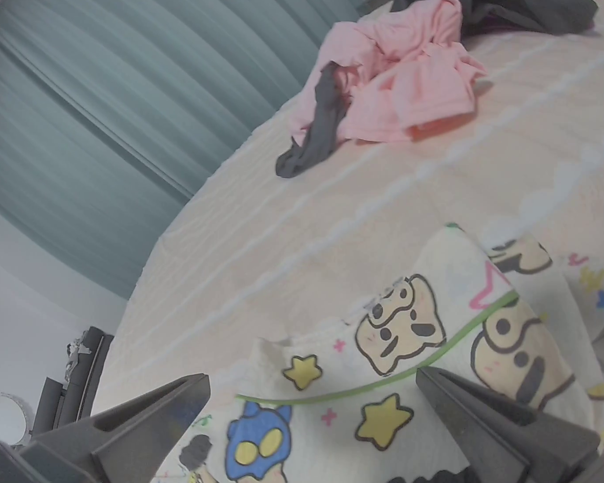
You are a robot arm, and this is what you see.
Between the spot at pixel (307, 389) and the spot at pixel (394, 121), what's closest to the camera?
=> The spot at pixel (307, 389)
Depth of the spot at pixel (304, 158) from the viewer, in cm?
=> Roughly 29.0 centimetres
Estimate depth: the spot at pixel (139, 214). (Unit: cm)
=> Roughly 152.3 centimetres
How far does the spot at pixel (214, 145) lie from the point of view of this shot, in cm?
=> Roughly 133.9 centimetres
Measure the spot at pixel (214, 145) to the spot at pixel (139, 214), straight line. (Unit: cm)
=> Roughly 80.6 centimetres
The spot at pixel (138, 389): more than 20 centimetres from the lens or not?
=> Yes
